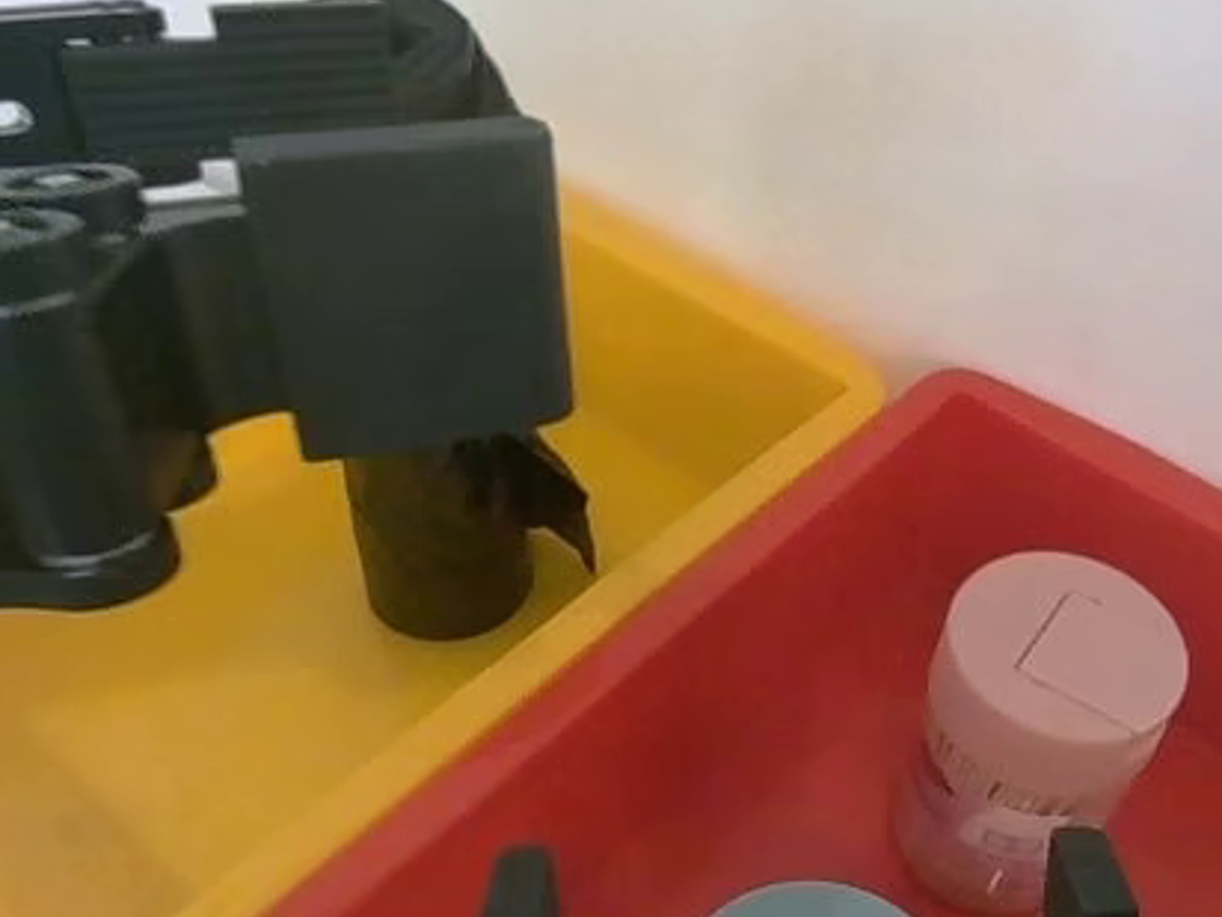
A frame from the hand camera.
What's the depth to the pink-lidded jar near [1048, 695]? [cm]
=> 22.8 centimetres
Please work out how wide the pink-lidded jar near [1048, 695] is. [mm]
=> 46 millimetres
